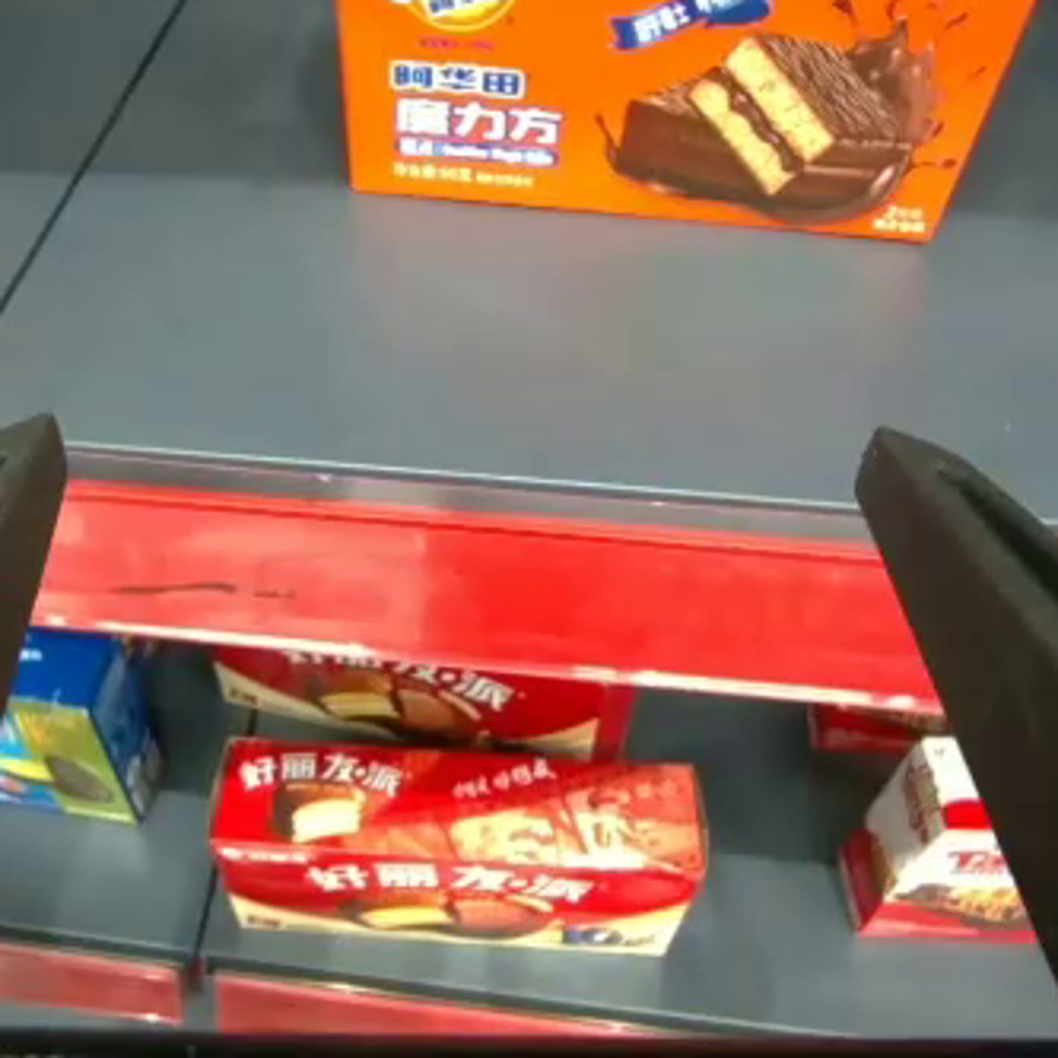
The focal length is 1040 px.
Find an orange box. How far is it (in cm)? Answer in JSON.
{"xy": [652, 74], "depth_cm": 27.9}
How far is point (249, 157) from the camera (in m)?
0.341
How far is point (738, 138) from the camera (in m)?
0.286
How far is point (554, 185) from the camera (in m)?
0.309
